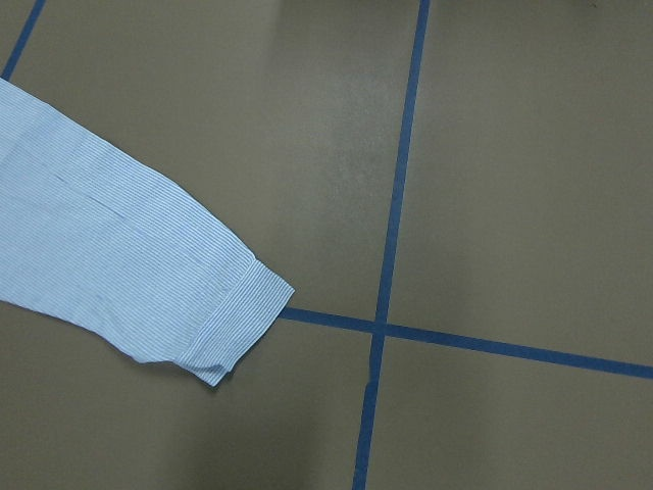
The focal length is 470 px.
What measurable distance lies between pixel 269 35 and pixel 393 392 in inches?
14.36

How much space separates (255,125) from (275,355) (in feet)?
0.708

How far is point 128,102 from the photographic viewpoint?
0.456 m

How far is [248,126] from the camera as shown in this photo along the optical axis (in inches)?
17.67

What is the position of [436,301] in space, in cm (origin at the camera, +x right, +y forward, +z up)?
(9.1, 39.8, -4.9)

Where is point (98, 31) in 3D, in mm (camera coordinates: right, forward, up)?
(-235, 482, 217)

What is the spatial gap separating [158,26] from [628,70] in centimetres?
47.8

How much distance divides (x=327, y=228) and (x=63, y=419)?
0.853ft

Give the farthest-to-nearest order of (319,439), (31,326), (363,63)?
(363,63) → (31,326) → (319,439)

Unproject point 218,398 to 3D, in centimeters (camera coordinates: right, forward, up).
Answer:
(-8.6, 37.5, -12.3)

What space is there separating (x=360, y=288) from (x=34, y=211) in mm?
298

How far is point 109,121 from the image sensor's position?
449 mm

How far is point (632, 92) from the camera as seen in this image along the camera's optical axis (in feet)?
1.521

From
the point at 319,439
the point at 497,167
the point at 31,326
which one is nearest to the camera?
the point at 319,439

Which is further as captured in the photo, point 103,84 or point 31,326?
point 103,84

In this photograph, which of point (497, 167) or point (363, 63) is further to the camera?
point (363, 63)

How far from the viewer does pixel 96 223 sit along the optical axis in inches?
16.40

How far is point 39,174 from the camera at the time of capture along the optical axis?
0.431 meters

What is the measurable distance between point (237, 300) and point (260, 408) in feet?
0.290

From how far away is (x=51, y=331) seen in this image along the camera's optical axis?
1.275 feet

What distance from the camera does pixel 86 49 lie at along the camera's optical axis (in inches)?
18.69

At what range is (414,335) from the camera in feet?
1.277

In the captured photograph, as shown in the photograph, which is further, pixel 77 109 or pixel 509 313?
pixel 77 109
